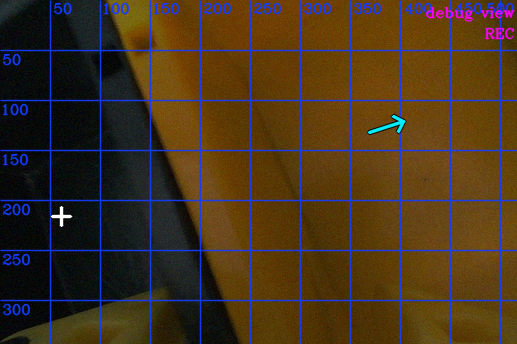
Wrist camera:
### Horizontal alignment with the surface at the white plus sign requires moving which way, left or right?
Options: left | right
left

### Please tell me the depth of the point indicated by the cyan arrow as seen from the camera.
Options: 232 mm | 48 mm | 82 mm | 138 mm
138 mm

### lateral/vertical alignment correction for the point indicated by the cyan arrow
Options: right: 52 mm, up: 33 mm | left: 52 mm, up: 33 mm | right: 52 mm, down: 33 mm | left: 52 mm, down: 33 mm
right: 52 mm, up: 33 mm

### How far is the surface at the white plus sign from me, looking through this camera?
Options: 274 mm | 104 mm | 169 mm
169 mm

